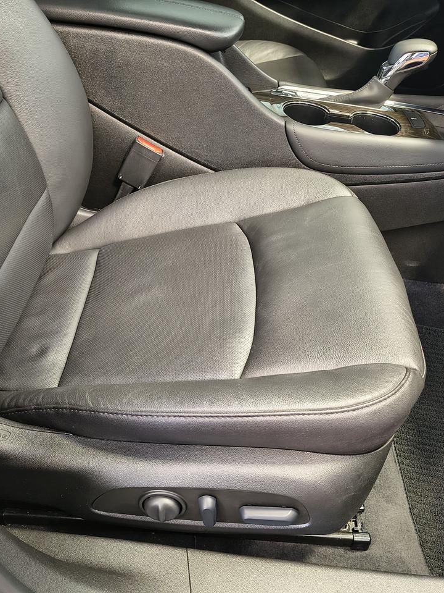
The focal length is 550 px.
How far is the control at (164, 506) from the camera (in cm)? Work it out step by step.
Edges: (140, 506), (183, 506)
Physical size: about 5.5 cm
Size in the image = 183 - 140 = 43 px
Depth = focal length * physical size / size in the image = 550 * 5.5 / 43 = 70.3 cm
